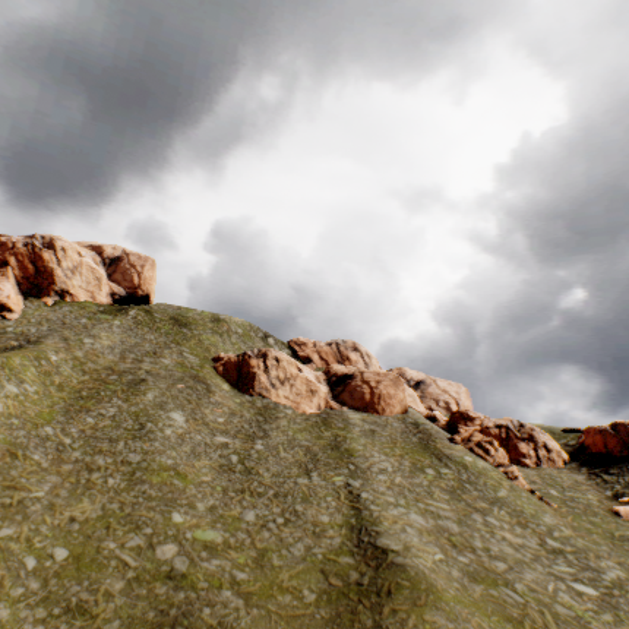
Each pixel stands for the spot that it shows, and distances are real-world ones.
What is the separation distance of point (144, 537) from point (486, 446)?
34.2 meters

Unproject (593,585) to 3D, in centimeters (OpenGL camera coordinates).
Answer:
(1673, -1650, -3025)

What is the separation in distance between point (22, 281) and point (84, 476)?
4755 centimetres

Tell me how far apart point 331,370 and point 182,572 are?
38819mm

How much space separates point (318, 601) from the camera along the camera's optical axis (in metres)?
24.1

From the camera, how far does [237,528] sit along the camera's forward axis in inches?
1173

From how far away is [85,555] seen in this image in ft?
82.6

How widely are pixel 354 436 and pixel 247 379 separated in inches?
655

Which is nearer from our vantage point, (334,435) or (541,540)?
(541,540)

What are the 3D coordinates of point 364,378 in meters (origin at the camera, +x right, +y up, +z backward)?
(6.10, -8.15, -60.25)

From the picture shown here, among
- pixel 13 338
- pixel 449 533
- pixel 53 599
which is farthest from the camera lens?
pixel 13 338

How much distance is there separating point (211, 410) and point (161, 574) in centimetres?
2383

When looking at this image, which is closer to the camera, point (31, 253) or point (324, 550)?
point (324, 550)

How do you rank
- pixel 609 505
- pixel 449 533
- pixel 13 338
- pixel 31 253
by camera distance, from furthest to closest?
pixel 31 253, pixel 13 338, pixel 609 505, pixel 449 533

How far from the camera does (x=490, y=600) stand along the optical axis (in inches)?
1017

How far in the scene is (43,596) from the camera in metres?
22.0

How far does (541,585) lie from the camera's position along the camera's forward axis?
94.6 feet

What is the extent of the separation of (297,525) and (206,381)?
27.7 meters

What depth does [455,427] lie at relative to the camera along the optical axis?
5672 centimetres

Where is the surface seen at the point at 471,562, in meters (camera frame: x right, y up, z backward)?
(9.24, -14.86, -29.21)

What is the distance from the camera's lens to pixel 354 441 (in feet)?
150

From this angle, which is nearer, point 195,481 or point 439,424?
point 195,481

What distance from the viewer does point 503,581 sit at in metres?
28.1
